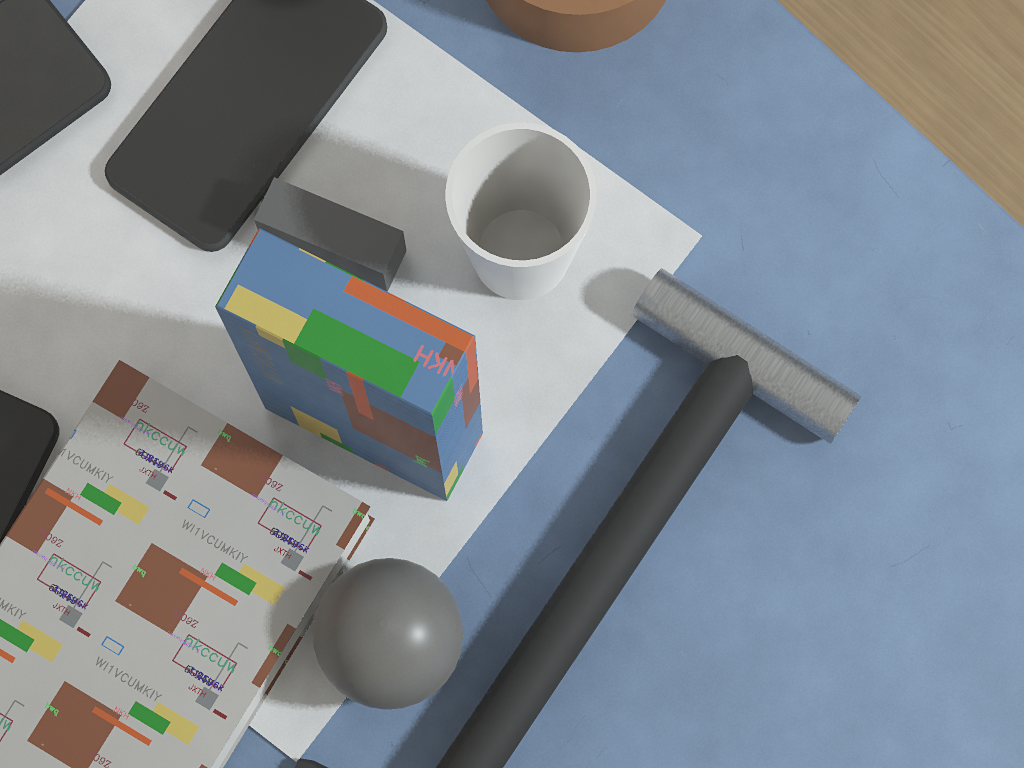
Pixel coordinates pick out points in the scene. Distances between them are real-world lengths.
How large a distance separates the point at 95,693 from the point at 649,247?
1.083 feet

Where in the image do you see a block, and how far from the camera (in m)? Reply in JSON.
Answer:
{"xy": [333, 233], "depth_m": 1.075}

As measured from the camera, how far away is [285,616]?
1034mm

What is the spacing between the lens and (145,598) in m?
1.036

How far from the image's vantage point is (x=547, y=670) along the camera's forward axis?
40.80 inches

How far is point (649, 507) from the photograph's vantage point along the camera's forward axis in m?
1.052

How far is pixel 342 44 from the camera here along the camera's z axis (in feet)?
3.679

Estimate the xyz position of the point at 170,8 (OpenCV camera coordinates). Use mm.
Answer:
(-167, -183, 1135)

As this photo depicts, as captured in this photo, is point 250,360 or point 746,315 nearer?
point 250,360

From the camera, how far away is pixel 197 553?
1040 mm

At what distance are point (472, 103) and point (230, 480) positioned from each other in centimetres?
22.2

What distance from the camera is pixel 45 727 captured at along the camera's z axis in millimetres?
1023

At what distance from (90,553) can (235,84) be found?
23.9 cm

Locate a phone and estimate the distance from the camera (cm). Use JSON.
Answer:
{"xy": [241, 111], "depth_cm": 111.4}

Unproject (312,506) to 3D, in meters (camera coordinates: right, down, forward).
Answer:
(-0.090, 0.055, 1.045)

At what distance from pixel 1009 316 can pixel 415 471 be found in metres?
0.293

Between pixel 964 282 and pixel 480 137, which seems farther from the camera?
pixel 964 282

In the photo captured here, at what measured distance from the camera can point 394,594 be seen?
1005 mm
